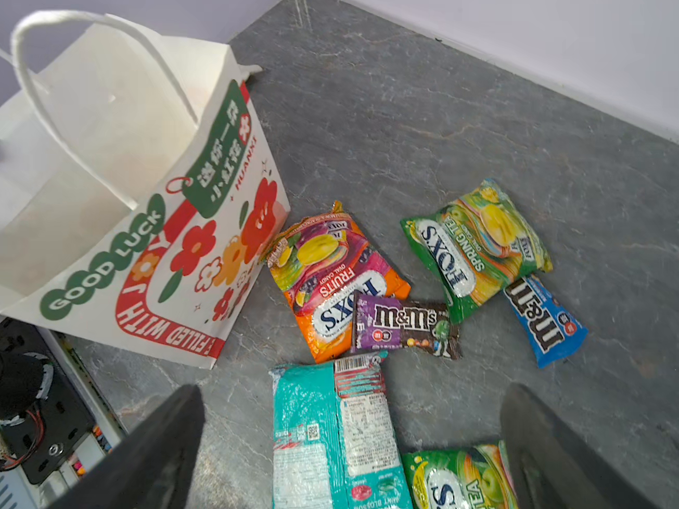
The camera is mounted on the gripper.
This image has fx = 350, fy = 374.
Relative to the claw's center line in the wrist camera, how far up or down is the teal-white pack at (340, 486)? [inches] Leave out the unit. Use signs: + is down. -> 10.3
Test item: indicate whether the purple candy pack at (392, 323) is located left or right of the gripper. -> right
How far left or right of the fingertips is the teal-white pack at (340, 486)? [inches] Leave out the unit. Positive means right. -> -0.3
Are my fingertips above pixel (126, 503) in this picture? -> yes
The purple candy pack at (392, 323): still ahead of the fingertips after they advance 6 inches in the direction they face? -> yes
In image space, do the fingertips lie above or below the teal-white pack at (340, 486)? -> above
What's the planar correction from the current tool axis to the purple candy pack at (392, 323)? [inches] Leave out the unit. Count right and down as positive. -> (1.9, 7.7)
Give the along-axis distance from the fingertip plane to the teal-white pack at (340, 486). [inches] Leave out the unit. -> 4.4
